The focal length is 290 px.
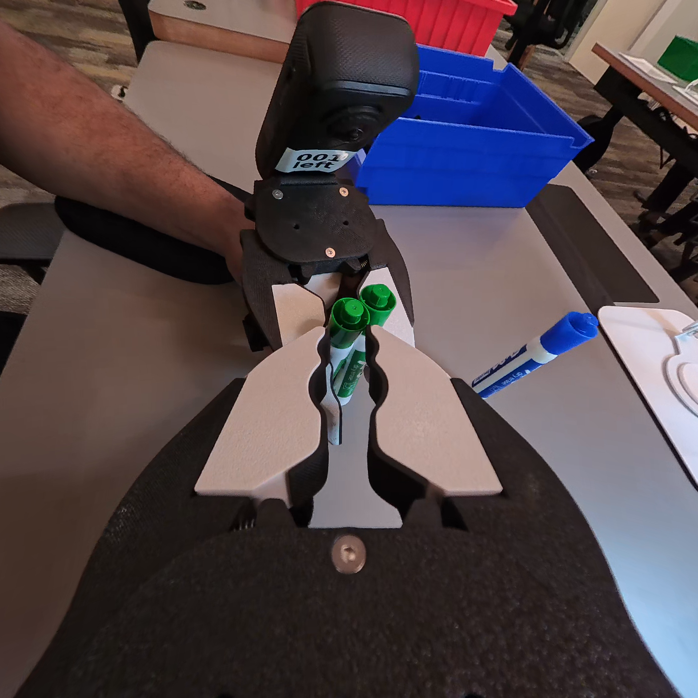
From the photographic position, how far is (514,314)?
33.0cm

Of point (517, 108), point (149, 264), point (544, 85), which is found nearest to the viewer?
point (149, 264)

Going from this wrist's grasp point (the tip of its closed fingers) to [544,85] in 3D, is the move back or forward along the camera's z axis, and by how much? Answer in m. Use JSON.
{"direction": "forward", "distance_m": 3.238}

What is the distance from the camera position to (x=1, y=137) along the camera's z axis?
0.734 feet

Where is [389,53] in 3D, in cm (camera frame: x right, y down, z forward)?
(1.4, -10.0, 9.9)

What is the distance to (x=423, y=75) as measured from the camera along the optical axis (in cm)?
42.6

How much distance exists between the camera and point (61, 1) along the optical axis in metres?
2.10

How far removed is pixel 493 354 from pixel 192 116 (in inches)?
19.14

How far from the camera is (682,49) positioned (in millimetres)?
1470

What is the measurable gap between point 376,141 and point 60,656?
0.36 m

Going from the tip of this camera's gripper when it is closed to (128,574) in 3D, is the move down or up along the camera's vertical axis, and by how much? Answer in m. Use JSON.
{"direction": "down", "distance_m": 0.047}

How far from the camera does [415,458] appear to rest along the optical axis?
70 millimetres

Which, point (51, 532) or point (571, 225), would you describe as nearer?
point (51, 532)

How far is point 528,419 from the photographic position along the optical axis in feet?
0.88

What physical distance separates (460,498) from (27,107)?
367 mm

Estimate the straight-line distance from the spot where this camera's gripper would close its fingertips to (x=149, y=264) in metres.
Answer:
0.22

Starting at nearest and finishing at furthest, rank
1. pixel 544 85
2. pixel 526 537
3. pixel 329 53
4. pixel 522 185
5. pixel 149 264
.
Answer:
1. pixel 526 537
2. pixel 329 53
3. pixel 149 264
4. pixel 522 185
5. pixel 544 85

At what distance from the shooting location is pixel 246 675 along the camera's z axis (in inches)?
1.49

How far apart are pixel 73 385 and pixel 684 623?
0.46m

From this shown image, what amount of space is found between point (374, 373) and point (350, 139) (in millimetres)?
108

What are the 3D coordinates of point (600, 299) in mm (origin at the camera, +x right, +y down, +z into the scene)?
(323, -64, 377)

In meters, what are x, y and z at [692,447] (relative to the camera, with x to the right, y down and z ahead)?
(0.333, 0.095, 0.284)

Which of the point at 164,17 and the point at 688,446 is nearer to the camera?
the point at 688,446

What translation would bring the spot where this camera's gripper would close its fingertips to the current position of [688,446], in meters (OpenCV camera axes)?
(0.328, 0.103, 0.139)

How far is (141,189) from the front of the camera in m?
0.23

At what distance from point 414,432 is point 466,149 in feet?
1.21

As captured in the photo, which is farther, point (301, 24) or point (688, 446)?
point (688, 446)
